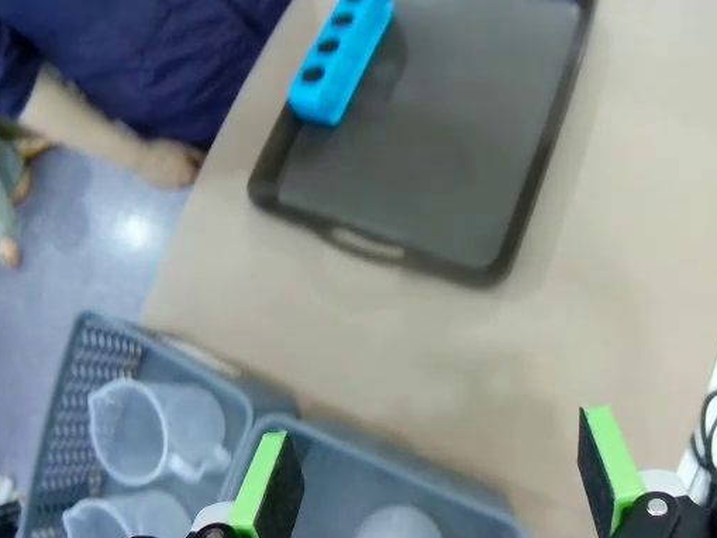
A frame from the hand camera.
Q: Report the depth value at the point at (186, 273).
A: 22.3 in
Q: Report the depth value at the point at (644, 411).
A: 16.2 in
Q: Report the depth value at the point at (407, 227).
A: 19.9 in
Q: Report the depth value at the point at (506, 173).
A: 19.3 in
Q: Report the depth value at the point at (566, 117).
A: 19.2 in
